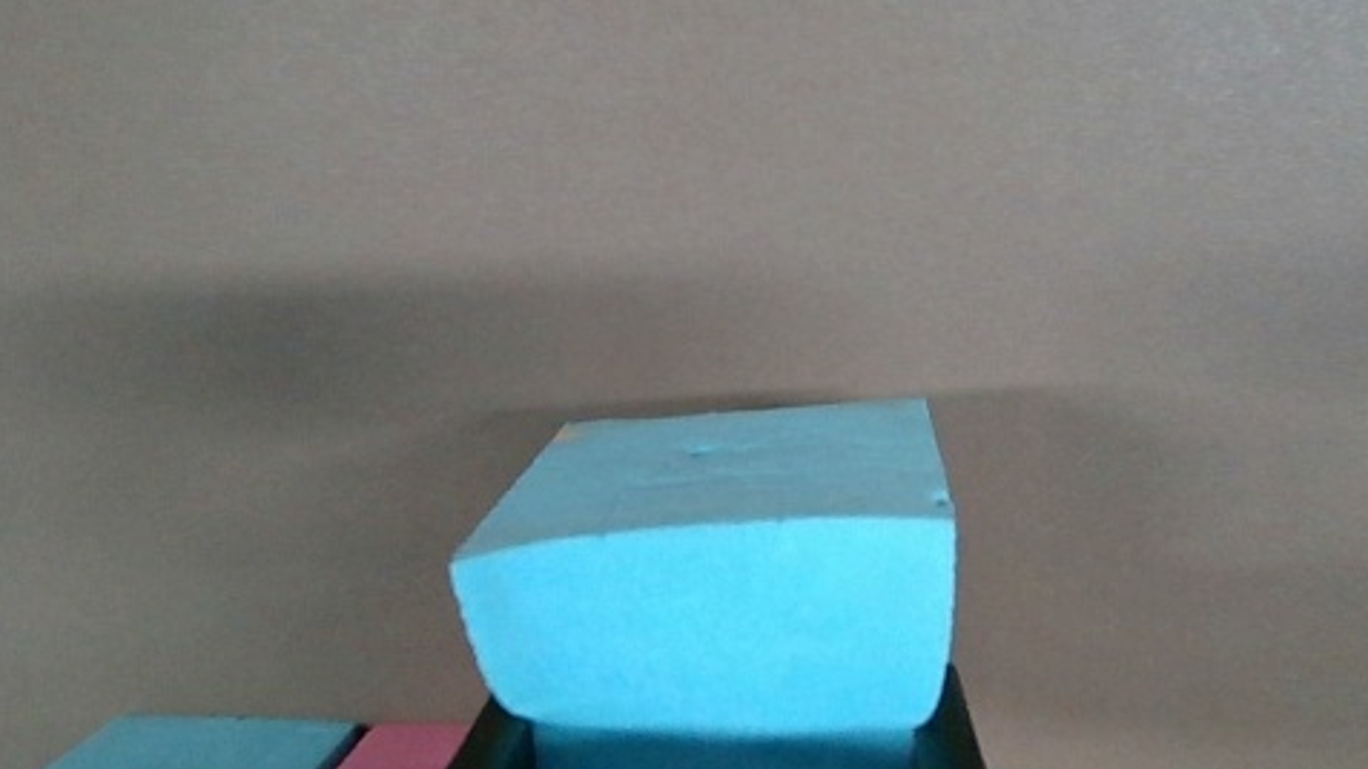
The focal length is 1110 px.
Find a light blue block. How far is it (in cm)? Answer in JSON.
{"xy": [724, 572], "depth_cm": 13.1}
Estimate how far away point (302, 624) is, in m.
0.256
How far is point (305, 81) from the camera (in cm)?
23.9
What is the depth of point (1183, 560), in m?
0.237
